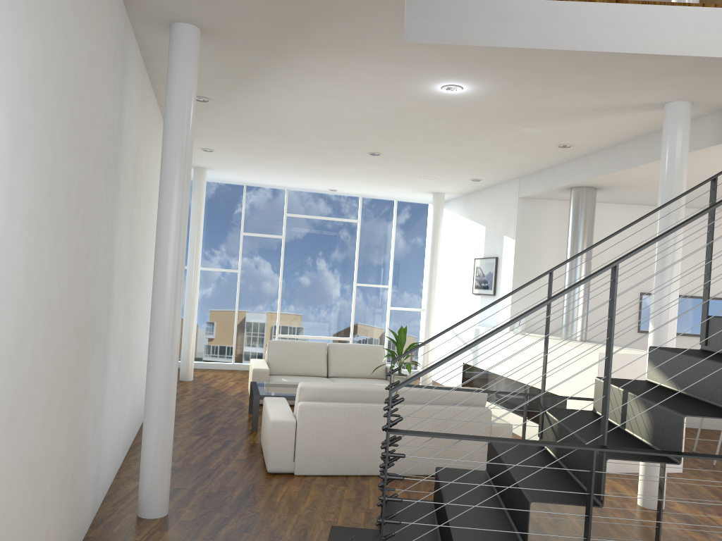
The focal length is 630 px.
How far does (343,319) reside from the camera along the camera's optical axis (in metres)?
8.49

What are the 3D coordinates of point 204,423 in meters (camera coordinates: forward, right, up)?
(5.04, -1.26, -1.10)

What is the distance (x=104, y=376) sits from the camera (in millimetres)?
3013

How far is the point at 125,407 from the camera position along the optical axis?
3871 mm

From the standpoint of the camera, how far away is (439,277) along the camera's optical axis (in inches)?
331

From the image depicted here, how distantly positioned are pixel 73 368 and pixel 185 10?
1690 millimetres

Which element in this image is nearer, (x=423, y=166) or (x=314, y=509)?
(x=314, y=509)

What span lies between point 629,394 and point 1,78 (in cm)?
243

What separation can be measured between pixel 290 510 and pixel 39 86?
7.81 feet

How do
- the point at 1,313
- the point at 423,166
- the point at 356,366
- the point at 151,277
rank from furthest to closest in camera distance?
the point at 356,366 > the point at 423,166 > the point at 151,277 > the point at 1,313

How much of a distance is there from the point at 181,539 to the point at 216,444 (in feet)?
5.39

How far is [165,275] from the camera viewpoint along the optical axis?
3.02m

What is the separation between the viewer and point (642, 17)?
302 centimetres

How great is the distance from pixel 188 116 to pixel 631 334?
16.4 feet

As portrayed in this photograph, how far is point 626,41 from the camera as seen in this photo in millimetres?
3018

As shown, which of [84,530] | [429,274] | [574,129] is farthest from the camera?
[429,274]

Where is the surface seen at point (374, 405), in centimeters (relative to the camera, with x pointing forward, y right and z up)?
(394, 9, -75)

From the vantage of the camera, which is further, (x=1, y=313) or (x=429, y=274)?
(x=429, y=274)

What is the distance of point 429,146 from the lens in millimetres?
5236

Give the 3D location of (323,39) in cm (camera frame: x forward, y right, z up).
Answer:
(311, -19, 123)

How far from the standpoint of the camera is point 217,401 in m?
5.99

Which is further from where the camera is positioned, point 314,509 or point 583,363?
point 583,363

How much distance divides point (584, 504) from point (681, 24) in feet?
7.61
